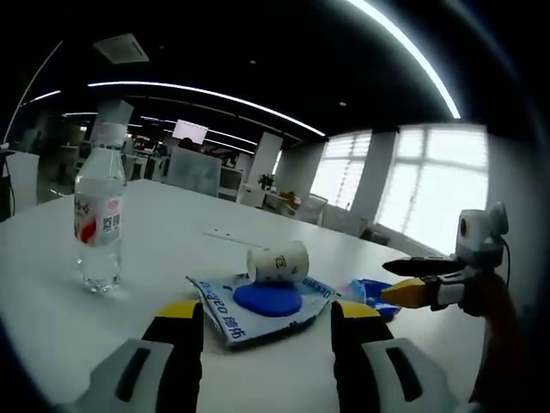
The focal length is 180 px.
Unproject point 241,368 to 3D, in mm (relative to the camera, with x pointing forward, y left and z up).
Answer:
(125, 28, -137)

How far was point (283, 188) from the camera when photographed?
5924 millimetres

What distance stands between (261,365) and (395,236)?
2.579m

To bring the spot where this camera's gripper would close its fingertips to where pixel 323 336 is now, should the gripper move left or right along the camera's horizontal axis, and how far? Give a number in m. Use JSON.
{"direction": "right", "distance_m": 0.072}

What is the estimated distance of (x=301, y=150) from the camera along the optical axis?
5.548 meters

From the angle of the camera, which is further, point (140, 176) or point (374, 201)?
point (140, 176)

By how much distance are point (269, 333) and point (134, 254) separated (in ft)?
0.766

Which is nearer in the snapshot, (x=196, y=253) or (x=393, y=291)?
(x=393, y=291)

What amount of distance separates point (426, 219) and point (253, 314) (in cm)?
242.3

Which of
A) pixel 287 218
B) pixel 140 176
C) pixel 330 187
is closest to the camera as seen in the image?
pixel 287 218

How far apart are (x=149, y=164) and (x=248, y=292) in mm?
4007

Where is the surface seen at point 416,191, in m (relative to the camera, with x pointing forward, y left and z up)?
(1.867, -1.964, 0.374)

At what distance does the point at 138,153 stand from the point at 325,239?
4010 millimetres

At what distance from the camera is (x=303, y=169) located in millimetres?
5246

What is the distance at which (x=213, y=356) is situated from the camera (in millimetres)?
128

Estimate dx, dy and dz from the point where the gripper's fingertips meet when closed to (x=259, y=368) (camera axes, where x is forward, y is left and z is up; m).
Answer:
(0.006, 0.009, -0.092)

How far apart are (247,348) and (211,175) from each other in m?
1.410

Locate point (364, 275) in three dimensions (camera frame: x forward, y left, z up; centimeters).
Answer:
(48.2, -28.4, -17.1)

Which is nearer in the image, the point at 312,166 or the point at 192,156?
the point at 192,156

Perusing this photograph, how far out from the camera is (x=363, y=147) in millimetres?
3159

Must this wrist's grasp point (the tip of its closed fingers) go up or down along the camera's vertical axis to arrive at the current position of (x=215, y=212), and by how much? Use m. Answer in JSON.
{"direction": "up", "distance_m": 0.073}

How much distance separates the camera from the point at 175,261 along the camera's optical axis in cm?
26.2

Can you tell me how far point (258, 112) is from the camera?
4.448 m

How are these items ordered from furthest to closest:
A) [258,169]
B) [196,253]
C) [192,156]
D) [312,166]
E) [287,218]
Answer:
[258,169], [312,166], [192,156], [287,218], [196,253]

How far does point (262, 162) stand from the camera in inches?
212.11

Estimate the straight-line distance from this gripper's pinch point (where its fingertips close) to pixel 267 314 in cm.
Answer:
9.6

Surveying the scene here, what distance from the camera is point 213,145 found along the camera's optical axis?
201.23 inches
